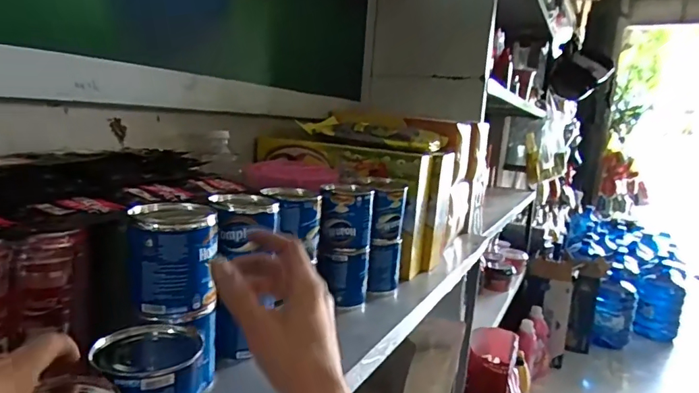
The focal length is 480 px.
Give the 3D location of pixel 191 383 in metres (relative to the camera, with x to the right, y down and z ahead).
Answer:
(-0.112, 0.132, 0.337)

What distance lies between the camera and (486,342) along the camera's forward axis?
1443mm

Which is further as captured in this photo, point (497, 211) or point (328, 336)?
point (497, 211)

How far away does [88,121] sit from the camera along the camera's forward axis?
572mm

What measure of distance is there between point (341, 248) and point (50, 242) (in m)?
0.340

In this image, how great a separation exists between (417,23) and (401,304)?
709 millimetres

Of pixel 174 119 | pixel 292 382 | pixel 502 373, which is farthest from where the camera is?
pixel 502 373

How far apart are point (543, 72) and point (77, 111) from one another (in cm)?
247.3

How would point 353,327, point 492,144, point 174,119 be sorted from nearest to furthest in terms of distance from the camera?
point 353,327 < point 174,119 < point 492,144

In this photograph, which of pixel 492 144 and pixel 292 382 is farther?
pixel 492 144

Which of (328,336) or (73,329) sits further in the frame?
(73,329)

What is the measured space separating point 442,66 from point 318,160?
475 mm

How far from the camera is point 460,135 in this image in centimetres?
93.8

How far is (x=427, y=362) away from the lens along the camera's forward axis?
40.28 inches

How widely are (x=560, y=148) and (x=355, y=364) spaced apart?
7.782 ft

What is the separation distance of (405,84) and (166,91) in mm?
689

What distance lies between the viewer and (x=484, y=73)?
1069 millimetres

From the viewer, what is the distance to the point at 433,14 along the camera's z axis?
1.107 m

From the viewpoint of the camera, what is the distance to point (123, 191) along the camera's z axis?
482mm

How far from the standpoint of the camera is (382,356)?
543 mm

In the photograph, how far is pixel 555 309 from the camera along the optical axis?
2.645 m

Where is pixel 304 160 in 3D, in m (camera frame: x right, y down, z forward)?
(-0.077, -0.062, 0.821)

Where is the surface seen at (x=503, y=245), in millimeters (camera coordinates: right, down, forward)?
(828, 263, 2554)
